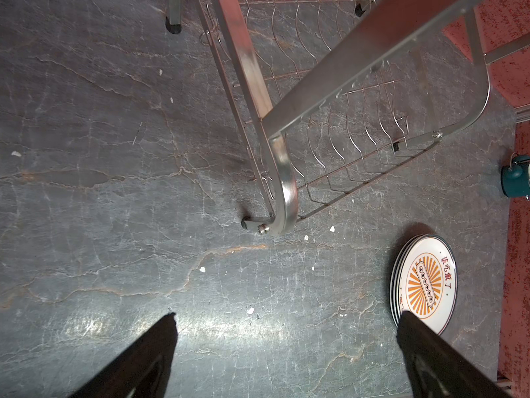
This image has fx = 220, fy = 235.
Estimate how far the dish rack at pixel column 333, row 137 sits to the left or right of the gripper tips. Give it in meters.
It's 0.076 meters to the right.
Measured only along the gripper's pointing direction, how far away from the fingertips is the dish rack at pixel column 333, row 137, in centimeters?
29.3 centimeters along the approach axis.
